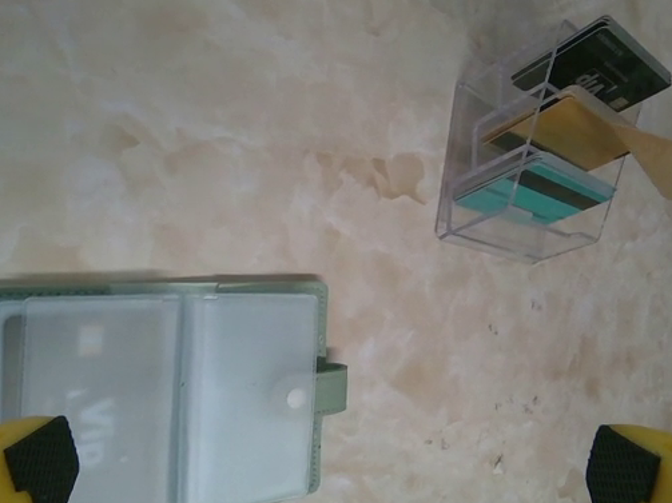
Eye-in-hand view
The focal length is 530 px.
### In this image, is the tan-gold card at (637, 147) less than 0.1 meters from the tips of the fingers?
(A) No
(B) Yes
A

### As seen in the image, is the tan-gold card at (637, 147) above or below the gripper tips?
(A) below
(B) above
B

